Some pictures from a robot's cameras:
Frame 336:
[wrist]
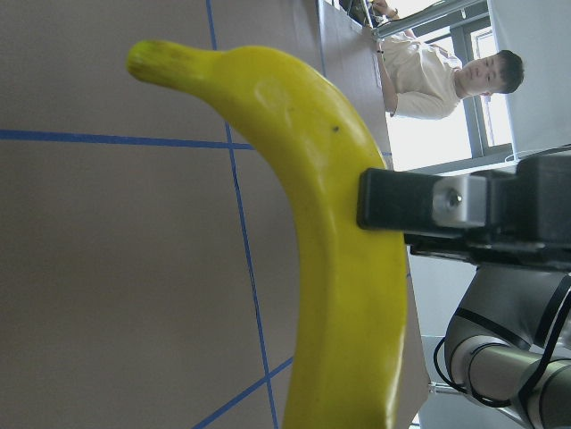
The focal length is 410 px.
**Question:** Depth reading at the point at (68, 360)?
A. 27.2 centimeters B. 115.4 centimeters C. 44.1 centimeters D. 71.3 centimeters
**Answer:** C. 44.1 centimeters

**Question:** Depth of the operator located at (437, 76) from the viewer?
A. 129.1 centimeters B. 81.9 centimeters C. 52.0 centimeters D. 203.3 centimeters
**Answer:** D. 203.3 centimeters

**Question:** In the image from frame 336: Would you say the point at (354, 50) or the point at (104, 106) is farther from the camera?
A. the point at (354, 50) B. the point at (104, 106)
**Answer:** A. the point at (354, 50)

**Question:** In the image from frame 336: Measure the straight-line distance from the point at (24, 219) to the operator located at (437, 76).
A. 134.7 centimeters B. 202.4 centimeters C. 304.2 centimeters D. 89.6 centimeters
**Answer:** B. 202.4 centimeters

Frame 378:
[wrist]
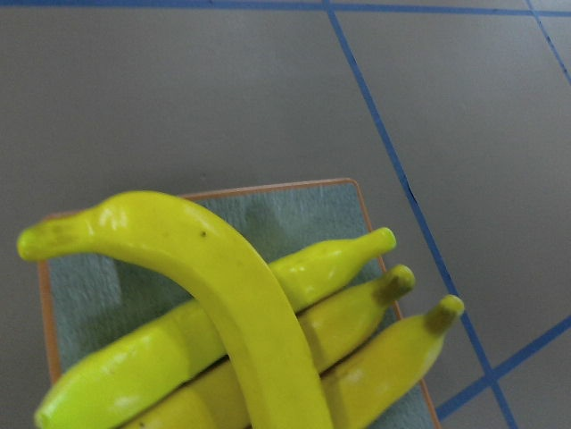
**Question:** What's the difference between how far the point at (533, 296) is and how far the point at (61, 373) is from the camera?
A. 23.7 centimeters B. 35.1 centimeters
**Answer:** A. 23.7 centimeters

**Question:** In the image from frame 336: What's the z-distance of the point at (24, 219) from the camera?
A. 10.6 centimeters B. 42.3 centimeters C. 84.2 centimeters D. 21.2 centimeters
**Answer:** B. 42.3 centimeters

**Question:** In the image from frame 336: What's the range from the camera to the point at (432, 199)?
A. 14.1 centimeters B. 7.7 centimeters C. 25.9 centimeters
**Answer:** A. 14.1 centimeters

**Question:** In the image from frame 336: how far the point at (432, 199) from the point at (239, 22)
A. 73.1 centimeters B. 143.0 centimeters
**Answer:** A. 73.1 centimeters

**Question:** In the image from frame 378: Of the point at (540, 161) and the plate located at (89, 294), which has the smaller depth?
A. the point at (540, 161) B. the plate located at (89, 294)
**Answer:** B. the plate located at (89, 294)

